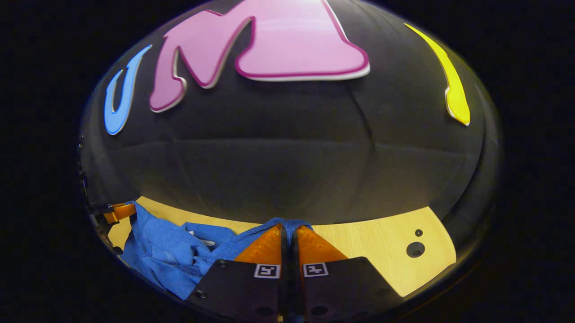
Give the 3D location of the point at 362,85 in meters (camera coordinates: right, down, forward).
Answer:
(0.092, -0.113, 0.136)

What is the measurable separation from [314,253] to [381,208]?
274 millimetres

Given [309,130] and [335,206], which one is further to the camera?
[335,206]

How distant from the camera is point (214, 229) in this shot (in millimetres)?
279

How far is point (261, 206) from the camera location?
0.909 ft

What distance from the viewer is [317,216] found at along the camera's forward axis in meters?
0.285

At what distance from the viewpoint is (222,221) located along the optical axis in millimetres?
324

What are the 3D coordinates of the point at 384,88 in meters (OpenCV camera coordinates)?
(0.127, -0.117, 0.131)

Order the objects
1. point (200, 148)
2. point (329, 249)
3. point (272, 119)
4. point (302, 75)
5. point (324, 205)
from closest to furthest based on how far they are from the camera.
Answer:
1. point (329, 249)
2. point (302, 75)
3. point (272, 119)
4. point (200, 148)
5. point (324, 205)

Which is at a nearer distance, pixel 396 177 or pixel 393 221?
pixel 396 177

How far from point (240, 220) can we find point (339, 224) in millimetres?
244

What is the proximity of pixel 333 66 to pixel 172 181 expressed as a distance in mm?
411

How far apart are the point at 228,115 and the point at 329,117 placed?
0.436ft

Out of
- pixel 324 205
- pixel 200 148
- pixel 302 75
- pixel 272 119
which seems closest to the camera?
pixel 302 75

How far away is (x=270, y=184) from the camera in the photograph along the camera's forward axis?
23.9 centimetres

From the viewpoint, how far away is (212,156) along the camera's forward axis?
214 mm

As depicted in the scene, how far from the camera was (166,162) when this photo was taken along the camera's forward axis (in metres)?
0.233

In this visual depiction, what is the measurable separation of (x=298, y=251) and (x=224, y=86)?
0.217 m

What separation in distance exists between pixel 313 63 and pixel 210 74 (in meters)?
0.135

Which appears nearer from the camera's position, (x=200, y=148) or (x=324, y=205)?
(x=200, y=148)

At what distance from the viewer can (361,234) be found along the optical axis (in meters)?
0.258

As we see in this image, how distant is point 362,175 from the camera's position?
0.216 metres

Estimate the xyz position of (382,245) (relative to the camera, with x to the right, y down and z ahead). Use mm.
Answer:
(203, 197, 213)
